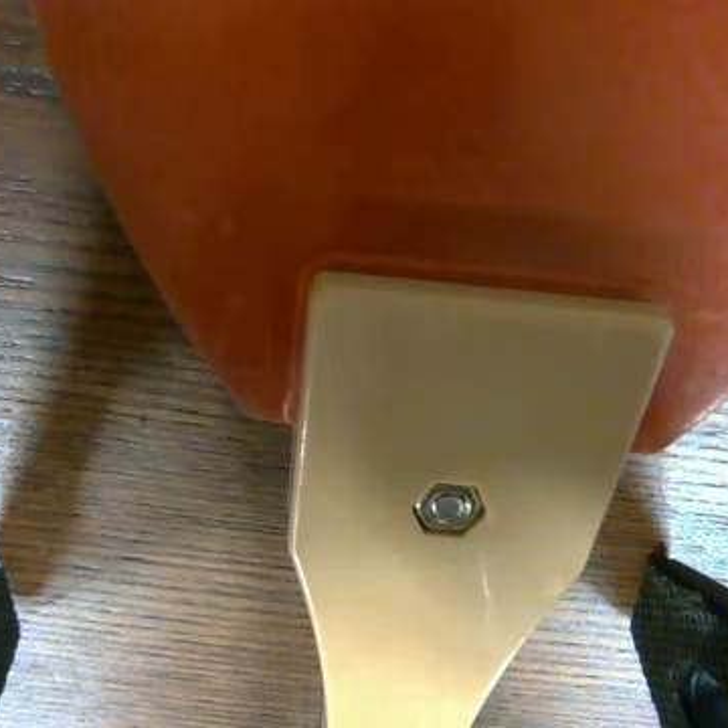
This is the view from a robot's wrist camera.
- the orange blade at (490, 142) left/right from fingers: right by 1.5 cm
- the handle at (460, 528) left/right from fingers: right by 1.5 cm
